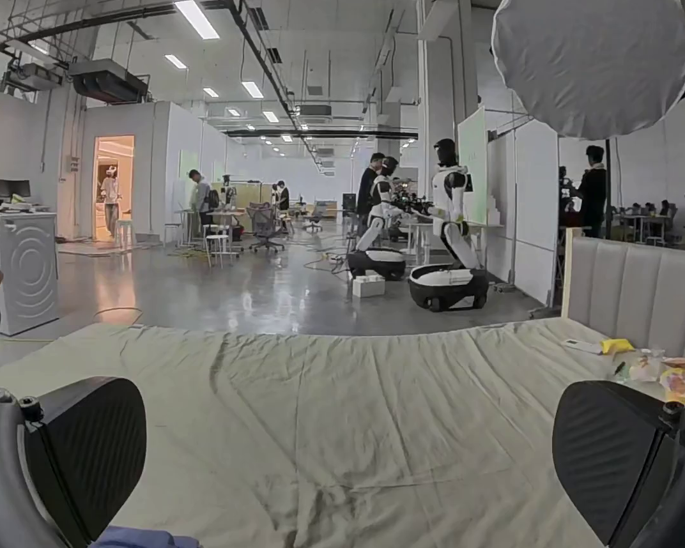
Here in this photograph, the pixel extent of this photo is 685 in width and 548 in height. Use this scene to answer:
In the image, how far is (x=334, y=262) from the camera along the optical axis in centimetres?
558.1

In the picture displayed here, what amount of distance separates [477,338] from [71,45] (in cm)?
862.9

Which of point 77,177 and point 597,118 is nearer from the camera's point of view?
point 597,118

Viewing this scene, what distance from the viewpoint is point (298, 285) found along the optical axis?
444.0 cm

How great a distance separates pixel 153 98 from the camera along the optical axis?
6.591 meters

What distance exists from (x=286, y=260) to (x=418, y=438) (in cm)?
528.5

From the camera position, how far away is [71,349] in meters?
1.010

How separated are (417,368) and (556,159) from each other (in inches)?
97.66

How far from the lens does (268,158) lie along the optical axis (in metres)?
7.511

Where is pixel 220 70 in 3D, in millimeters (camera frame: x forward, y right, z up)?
(6859, -2772, 4381)

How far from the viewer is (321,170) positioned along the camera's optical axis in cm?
774.5

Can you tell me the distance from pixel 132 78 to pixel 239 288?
518.9cm

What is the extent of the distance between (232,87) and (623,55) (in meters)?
7.921

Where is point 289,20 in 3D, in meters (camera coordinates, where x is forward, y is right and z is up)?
(6.549, -1.213, 5.478)

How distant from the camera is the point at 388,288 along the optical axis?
13.694ft

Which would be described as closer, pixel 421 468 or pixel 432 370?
pixel 421 468

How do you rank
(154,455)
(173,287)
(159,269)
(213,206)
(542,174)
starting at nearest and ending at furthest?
(154,455) < (542,174) < (173,287) < (159,269) < (213,206)

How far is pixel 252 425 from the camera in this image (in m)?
0.766

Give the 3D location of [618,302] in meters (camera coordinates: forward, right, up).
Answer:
(1.051, 0.962, -0.146)

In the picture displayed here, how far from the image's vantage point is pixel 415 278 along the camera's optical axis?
11.044 feet

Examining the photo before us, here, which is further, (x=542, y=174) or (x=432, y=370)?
(x=542, y=174)

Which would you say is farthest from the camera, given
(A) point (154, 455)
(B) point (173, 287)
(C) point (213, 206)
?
(C) point (213, 206)

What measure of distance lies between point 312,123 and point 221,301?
5.579 m
